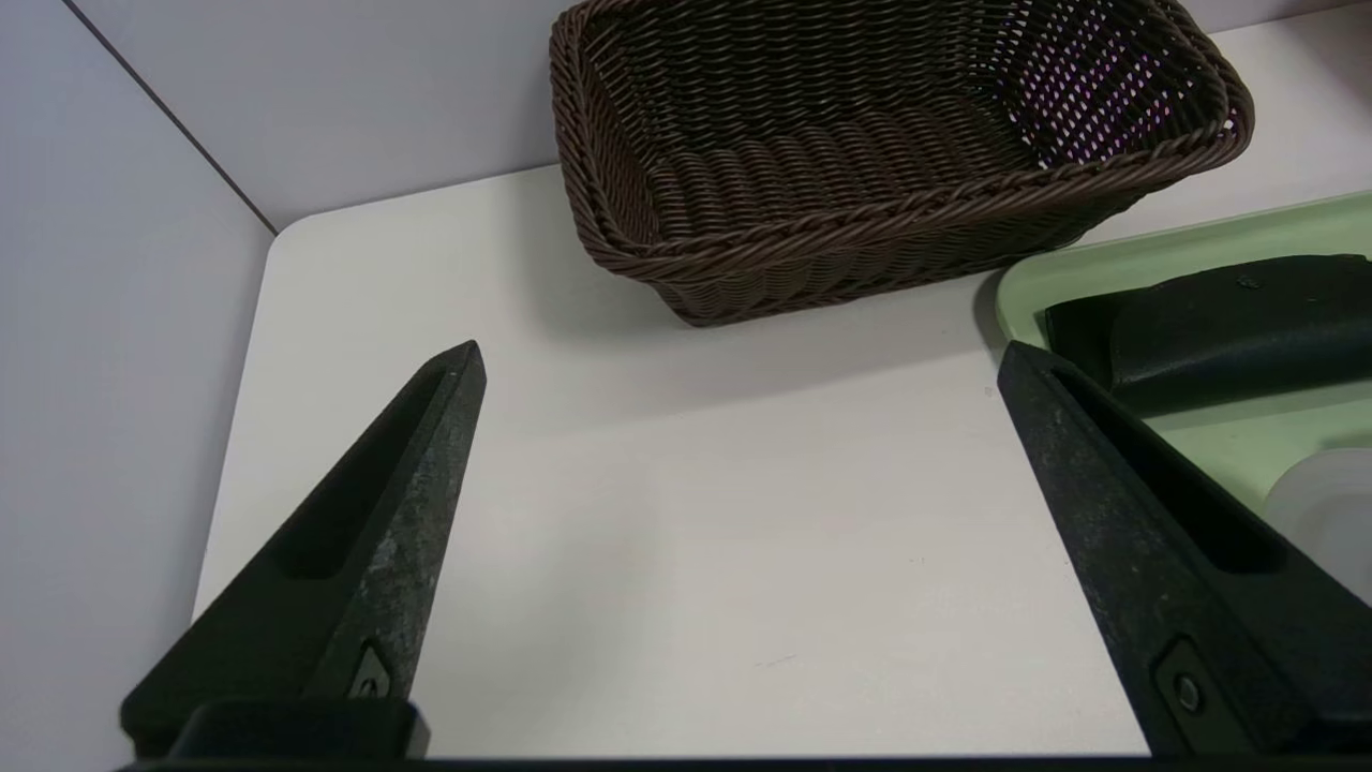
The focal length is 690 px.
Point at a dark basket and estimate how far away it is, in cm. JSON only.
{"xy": [889, 138], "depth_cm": 43.2}
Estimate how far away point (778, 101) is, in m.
0.433
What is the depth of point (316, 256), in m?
0.457
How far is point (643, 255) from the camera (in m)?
0.293
